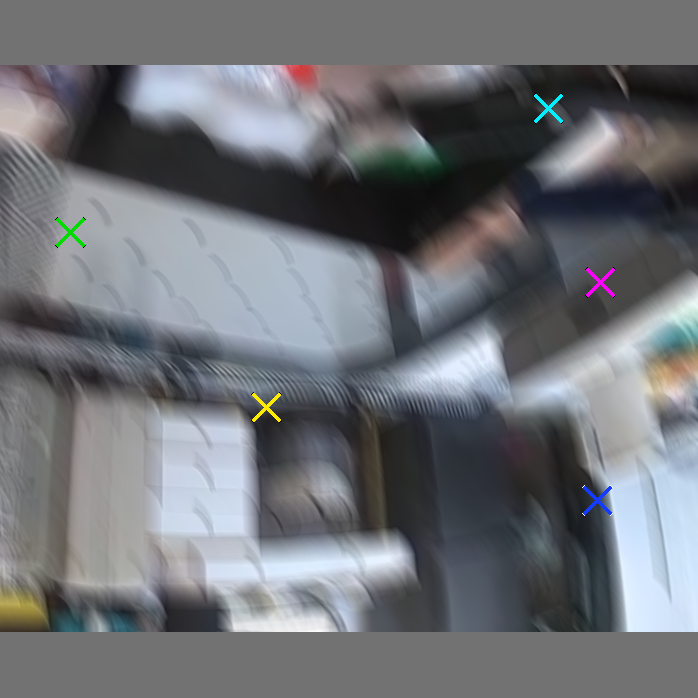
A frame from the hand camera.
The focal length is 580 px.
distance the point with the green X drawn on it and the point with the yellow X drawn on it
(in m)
1.91 m
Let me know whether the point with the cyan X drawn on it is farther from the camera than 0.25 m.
No
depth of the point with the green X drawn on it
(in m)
0.37 m
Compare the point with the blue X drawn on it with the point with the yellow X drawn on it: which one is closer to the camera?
The point with the yellow X drawn on it
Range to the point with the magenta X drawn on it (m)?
1.01 m
